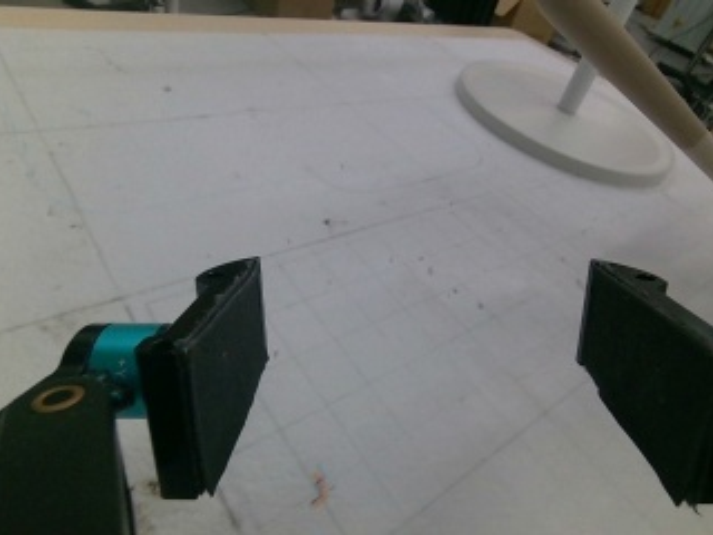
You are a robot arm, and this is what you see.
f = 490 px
**Need depth of the point at column 391, row 130 from the camera.
[1] 1037 mm
[2] 351 mm
[3] 603 mm**
2

**Need depth of the point at column 188, row 504 from the camera.
[1] 144 mm
[2] 85 mm
[3] 50 mm
[4] 244 mm**
1

**Need depth of the point at column 466, row 246 from the camera.
[1] 270 mm
[2] 125 mm**
1

**Need depth of the point at column 609, row 507 from the camera.
[1] 102 mm
[2] 60 mm
[3] 173 mm**
3

**Need depth of the point at column 611, row 150 from the camera.
[1] 397 mm
[2] 74 mm
[3] 130 mm
[4] 227 mm**
1

**Need depth of the point at column 94, row 72 from the camera.
[1] 989 mm
[2] 177 mm
[3] 314 mm
[4] 558 mm**
3

**Distance between the point at column 540, row 50 and the point at column 391, row 130 please
[1] 396 mm
[2] 263 mm
[3] 174 mm
[4] 115 mm**
1

**please estimate depth for the point at column 540, row 50
[1] 930 mm
[2] 282 mm
[3] 625 mm
[4] 420 mm**
3

